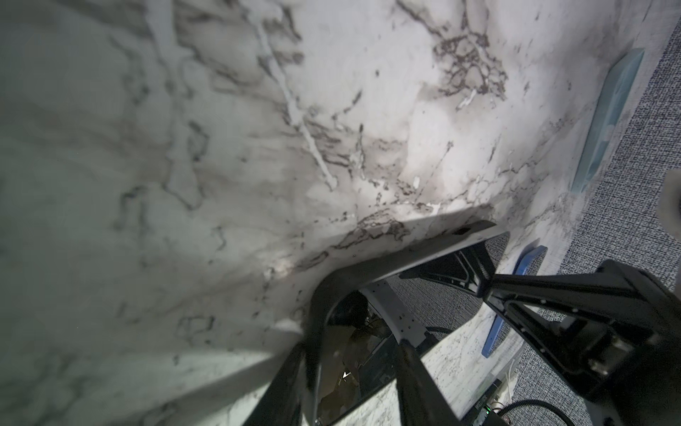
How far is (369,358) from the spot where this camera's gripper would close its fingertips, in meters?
0.019

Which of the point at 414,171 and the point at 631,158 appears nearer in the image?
the point at 414,171

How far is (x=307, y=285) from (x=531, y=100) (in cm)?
17.3

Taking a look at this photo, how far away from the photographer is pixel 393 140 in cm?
8.9

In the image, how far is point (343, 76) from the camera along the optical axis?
0.068m

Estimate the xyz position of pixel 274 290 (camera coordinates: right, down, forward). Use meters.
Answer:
(-0.025, 0.022, 0.078)

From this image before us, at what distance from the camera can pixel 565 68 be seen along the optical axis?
6.66 inches

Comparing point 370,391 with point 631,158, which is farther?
point 631,158

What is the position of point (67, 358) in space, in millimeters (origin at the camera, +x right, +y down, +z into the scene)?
(-60, 28, 51)

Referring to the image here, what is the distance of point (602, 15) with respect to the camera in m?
0.178

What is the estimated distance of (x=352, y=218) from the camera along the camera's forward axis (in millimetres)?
89

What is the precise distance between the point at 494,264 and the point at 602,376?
0.262ft

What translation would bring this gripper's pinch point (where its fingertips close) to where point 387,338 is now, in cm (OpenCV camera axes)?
(1.8, 0.2, 1.8)

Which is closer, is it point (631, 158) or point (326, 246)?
point (326, 246)

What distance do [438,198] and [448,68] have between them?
0.177ft

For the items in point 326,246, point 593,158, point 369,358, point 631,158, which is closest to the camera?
point 326,246

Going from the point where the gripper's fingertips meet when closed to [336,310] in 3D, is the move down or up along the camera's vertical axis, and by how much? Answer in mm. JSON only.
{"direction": "up", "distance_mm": 20}

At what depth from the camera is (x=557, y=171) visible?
24.8 cm

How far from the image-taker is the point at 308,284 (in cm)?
8.7

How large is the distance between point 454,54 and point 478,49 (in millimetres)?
18

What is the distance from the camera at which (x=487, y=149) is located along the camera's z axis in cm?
13.7

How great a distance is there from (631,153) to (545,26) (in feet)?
1.963

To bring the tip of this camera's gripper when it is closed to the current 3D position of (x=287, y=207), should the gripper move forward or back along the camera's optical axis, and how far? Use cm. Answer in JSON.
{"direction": "back", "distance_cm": 2.3}

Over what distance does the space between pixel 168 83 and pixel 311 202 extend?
4.2 centimetres

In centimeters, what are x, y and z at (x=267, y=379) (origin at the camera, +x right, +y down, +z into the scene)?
(-3.1, 5.7, 9.0)

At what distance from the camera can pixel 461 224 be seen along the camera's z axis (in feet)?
0.488

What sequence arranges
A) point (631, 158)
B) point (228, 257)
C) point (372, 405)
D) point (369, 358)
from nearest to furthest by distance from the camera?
point (228, 257) → point (369, 358) → point (372, 405) → point (631, 158)
